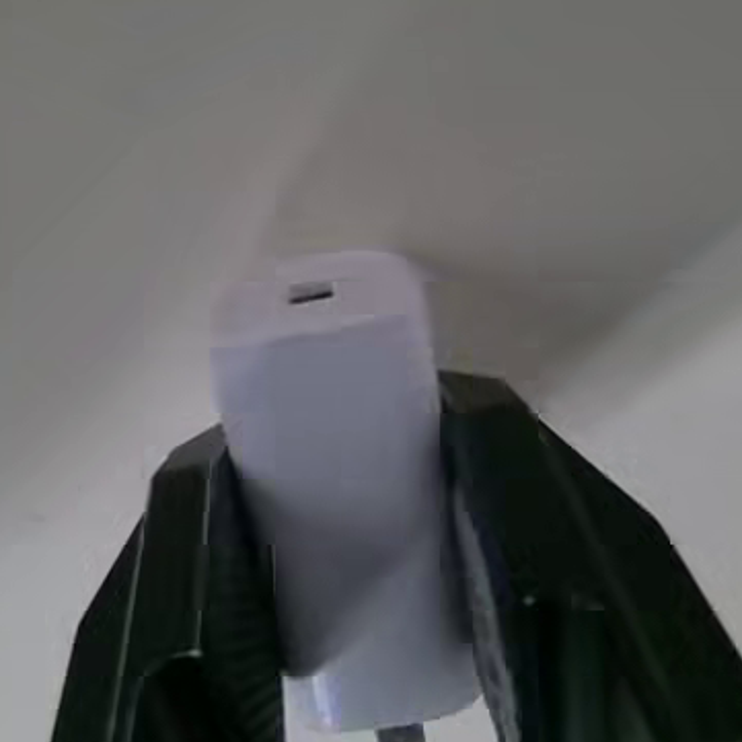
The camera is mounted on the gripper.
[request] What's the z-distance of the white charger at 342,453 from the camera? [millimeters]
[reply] Roughly 78 millimeters
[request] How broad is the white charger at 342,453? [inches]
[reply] Roughly 0.7 inches
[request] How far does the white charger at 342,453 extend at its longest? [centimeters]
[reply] Roughly 5.1 centimeters
